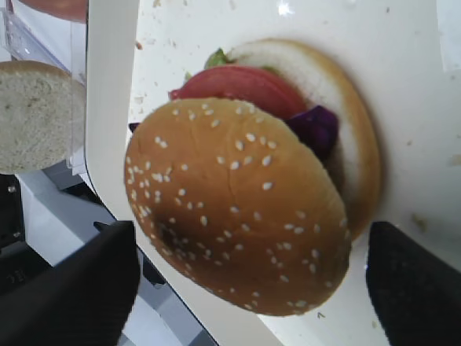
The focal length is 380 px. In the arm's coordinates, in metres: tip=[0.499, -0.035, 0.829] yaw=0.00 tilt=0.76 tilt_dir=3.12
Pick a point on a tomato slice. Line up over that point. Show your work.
Tomato slice: pixel (239, 86)
Spot straight below the gripper: (252, 251)
Error right in the image ≈ -0.023 m
Error up in the image ≈ 0.046 m
Image right, in the arm's axes = (cos(yaw), sin(yaw)) = (cos(0.00), sin(0.00)) = (1.000, 0.000)
Image up, in the arm's axes = (-sin(yaw), cos(yaw)) = (0.000, 1.000)
Move = error right × image right + error up × image up = -0.023 × (1.000, 0.000) + 0.046 × (0.000, 1.000) = (-0.023, 0.046) m
Goal = tip + move = (0.499, -0.035) + (-0.023, 0.046) = (0.476, 0.011) m
Distance to move = √((-0.023)² + 0.046²) = 0.051 m
Already lined up (within 0.02 m)? 0.051 ≥ 0.02, so no
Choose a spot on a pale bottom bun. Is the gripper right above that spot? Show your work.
Pale bottom bun: pixel (345, 134)
Spot straight below the gripper: (252, 251)
Error right in the image ≈ 0.011 m
Error up in the image ≈ 0.034 m
Image right, in the arm's axes = (cos(yaw), sin(yaw)) = (cos(0.00), sin(0.00)) = (1.000, 0.000)
Image up, in the arm's axes = (-sin(yaw), cos(yaw)) = (0.000, 1.000)
Move = error right × image right + error up × image up = 0.011 × (1.000, 0.000) + 0.034 × (0.000, 1.000) = (0.011, 0.034) m
Goal = tip + move = (0.499, -0.035) + (0.011, 0.034) = (0.510, -0.001) m
Distance to move = √(0.011² + 0.034²) = 0.036 m
Lined up (within 0.02 m)? 0.036 ≥ 0.02, so no
